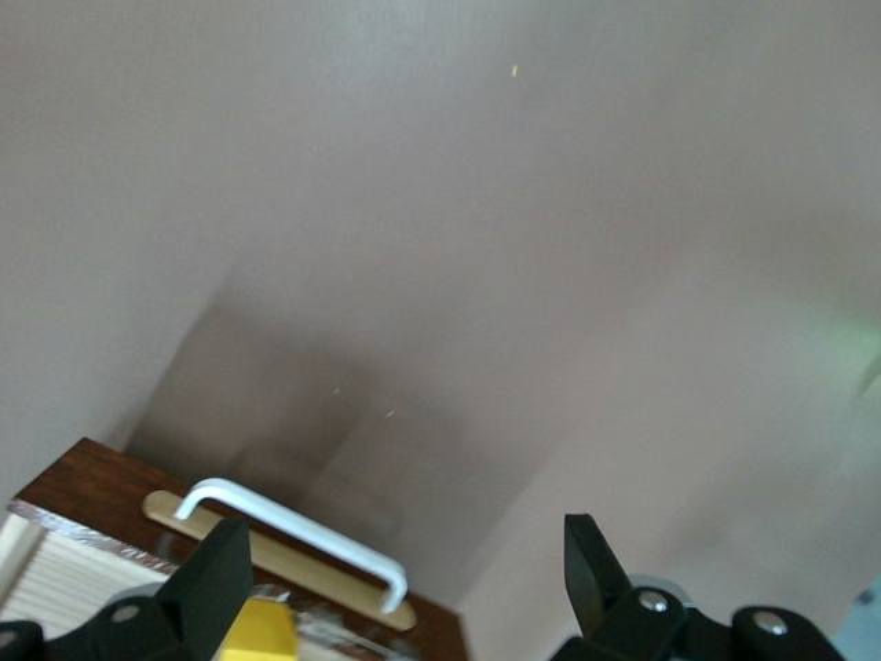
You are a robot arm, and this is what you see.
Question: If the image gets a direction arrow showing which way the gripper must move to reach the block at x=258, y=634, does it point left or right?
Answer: Left

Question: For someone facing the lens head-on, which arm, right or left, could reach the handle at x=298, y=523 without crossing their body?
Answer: Right

